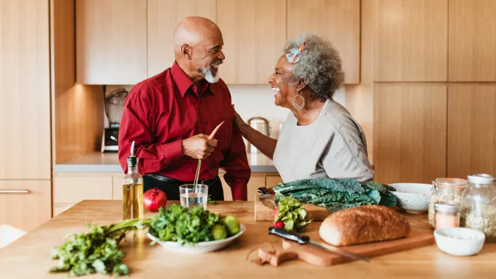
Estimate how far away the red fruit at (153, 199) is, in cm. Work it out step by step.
Edge pixels: (155, 187), (154, 212)
Actual size: about 8.9 cm
Size in the image = sqrt((155 - 154)^2 + (212 - 187)^2) = 25 px
Focal length: about 480 px
Distance from the camera = focal length * actual size / size in the image = 480 * 8.9 / 25 = 170.9 cm
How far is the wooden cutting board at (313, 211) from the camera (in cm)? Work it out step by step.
Edge pixels: (253, 210), (328, 210)
Actual size: about 25.5 cm
Size in the image = 328 - 253 = 75 px
Distance from the camera = focal length * actual size / size in the image = 480 * 25.5 / 75 = 163.2 cm
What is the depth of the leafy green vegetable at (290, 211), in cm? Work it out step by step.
Edge pixels: (273, 220), (311, 220)
Actual size: about 11.6 cm
Size in the image = 311 - 273 = 38 px
Distance from the camera = focal length * actual size / size in the image = 480 * 11.6 / 38 = 146.5 cm
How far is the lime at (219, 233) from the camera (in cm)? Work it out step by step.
Edge pixels: (219, 224), (219, 240)
Actual size: about 4.4 cm
Size in the image = 240 - 224 = 16 px
Distance from the camera = focal length * actual size / size in the image = 480 * 4.4 / 16 = 132.0 cm
